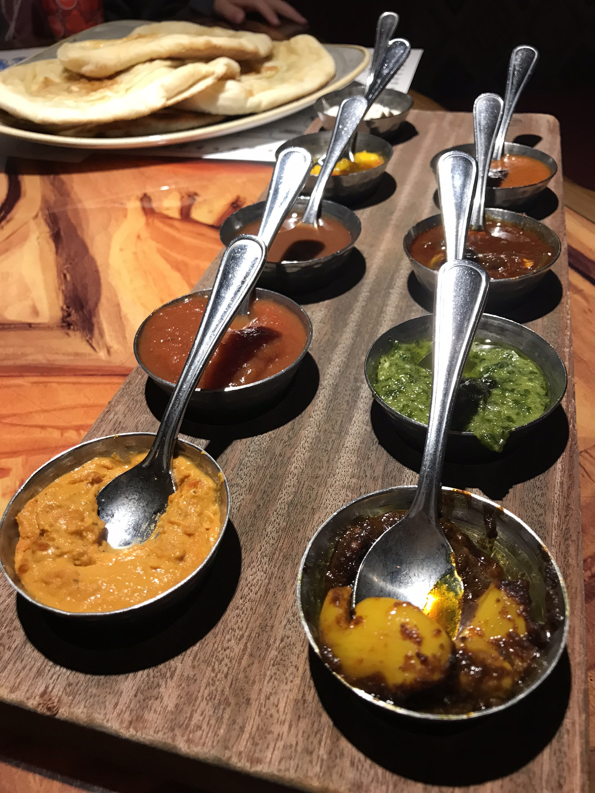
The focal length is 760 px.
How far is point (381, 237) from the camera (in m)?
0.409
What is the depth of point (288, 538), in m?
0.259
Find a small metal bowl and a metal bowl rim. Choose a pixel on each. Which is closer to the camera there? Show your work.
Small metal bowl: at (475, 526), depth ≈ 24.4 cm
Metal bowl rim: at (420, 713), depth ≈ 19.5 cm
Depths: 19.5 < 24.4
Answer: metal bowl rim
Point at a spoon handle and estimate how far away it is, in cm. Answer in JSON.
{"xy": [447, 369], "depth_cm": 25.2}
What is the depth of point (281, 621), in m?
0.237
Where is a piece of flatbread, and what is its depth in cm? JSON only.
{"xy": [162, 47], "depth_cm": 52.0}
